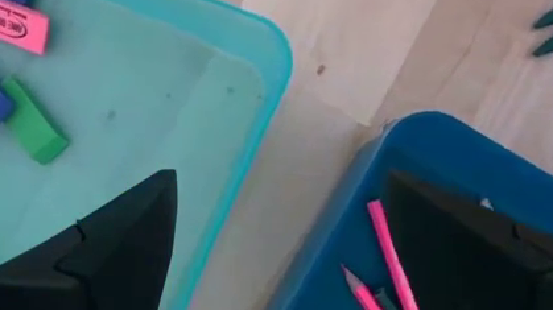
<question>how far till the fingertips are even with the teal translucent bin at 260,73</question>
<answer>5.2in ahead.</answer>
